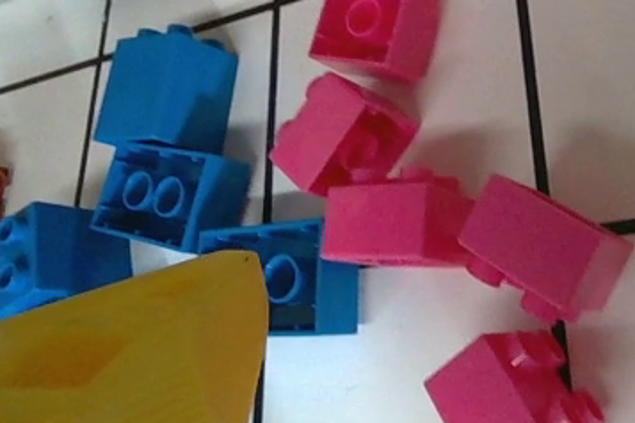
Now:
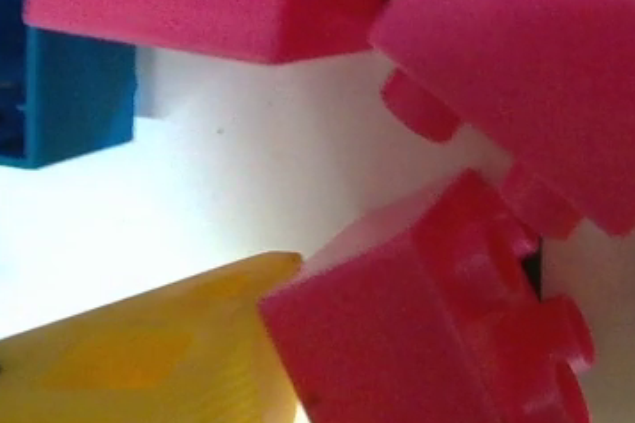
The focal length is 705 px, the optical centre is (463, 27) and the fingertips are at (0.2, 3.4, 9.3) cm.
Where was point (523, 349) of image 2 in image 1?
[547, 394]
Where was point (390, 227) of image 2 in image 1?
[477, 338]
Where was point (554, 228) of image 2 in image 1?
[551, 324]
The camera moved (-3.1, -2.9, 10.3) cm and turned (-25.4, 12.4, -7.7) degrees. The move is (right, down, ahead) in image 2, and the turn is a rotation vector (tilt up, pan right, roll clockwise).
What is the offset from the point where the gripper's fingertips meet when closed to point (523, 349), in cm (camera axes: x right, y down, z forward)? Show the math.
Match in image 1: (547, 394)
Lens distortion: small
Corrected for the turn = (547, 394) rotated by (25.4, -12.4, 7.7) degrees = (366, 50)
Parallax in y = 50 - 349 = -299 px
Pixels from centre = 50 - 27 = 23 px
Depth = (focal length · move down - pixels from centre · move ahead) / parallax = (705 · (-2.9) - 23 · 10.3) / (-299) = (-2044.5 - 236.9) / (-299) = -2281.4 / (-299) = 7.6 cm
Right of the camera = (x - centre x) · depth / focal length = (523 - 463) · 7.6 / 705 = 0.6 cm
Down from the camera = (y - centre y) · depth / focal length = (349 - 27) · 7.6 / 705 = 3.5 cm
Offset = (right, down, depth) - fingertips = (0.6, 3.5, 7.6) - (0.2, 3.4, 9.3) = (0.4, 0.1, -1.7) cm
Would the fingertips close on that exact spot? yes
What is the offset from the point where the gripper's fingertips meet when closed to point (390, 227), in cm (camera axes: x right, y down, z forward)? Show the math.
Match in image 1: (477, 338)
Lens distortion: small
Corrected for the turn = (477, 338) rotated by (25.4, -12.4, 7.7) degrees = (307, -1)
Parallax in y = -1 - 227 = -228 px
Pixels from centre = -1 - 27 = -28 px
Depth = (focal length · move down - pixels from centre · move ahead) / parallax = (705 · (-2.9) - (-28) · 10.3) / (-228) = (-2044.5 - (-288.4)) / (-228) = -1756.1 / (-228) = 7.7 cm
Right of the camera = (x - centre x) · depth / focal length = (390 - 463) · 7.7 / 705 = -0.8 cm
Down from the camera = (y - centre y) · depth / focal length = (227 - 27) · 7.7 / 705 = 2.2 cm
Offset = (right, down, depth) - fingertips = (-0.8, 2.2, 7.7) - (0.2, 3.4, 9.3) = (-1.0, -1.2, -1.6) cm
Would the fingertips close on that exact spot? no
